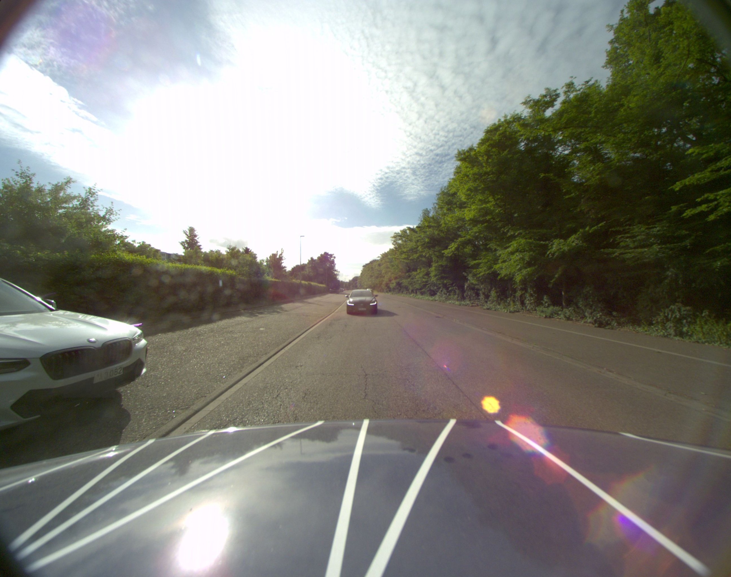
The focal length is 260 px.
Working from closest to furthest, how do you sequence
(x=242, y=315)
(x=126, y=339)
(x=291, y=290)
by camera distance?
(x=126, y=339) < (x=242, y=315) < (x=291, y=290)

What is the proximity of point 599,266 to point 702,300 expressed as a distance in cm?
428

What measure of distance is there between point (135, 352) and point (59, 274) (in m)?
7.47

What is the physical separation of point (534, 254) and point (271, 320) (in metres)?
12.9

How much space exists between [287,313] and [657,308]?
53.3 feet

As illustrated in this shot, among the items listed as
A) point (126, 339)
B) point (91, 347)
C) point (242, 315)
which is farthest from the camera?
point (242, 315)

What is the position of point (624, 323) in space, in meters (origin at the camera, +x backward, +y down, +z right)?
(-9.22, 1.14, 9.24)

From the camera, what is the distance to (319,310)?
18746 mm

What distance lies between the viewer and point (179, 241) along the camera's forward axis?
53164mm

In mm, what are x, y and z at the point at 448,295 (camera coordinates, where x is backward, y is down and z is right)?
(-27597, 421, 8765)

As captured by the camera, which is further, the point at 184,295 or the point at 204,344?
the point at 184,295

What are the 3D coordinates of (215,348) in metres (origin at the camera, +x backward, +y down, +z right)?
(-6.78, 1.52, -3.99)

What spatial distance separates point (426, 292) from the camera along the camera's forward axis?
35.1 metres

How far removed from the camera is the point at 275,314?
602 inches

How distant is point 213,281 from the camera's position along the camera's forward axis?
48.3 ft

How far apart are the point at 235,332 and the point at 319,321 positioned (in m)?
4.46

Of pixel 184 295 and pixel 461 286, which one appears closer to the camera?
pixel 184 295

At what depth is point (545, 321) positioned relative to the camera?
1088cm

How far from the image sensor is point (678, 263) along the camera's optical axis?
26.8ft

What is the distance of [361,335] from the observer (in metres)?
8.83

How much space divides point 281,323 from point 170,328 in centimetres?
406

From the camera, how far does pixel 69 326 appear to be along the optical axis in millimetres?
3481
